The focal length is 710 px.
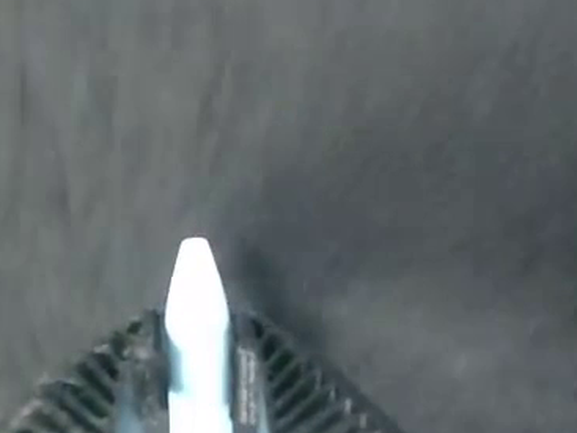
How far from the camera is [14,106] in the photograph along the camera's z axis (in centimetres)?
12.4

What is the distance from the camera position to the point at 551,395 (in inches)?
5.85

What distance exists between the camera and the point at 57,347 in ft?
0.47

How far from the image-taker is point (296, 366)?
11.4 cm

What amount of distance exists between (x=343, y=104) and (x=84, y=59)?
4.6cm

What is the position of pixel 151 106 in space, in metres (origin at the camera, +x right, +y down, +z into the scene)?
(-0.024, -0.019, 0.125)

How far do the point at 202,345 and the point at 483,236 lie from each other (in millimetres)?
56

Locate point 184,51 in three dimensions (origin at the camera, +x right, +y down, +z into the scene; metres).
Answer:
(-0.018, -0.028, 0.122)

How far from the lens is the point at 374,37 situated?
122mm

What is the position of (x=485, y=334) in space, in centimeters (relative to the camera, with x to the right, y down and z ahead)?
(3.9, 2.3, 14.3)

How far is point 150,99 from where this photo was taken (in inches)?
4.92

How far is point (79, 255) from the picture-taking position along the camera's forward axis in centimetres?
13.5

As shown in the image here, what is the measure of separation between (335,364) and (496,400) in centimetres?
3.4

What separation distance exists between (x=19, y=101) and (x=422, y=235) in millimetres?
77

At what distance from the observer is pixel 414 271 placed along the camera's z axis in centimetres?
13.8

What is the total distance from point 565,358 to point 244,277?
0.216 feet

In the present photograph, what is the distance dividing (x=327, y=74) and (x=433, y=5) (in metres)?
0.02

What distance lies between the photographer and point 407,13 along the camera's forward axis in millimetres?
121
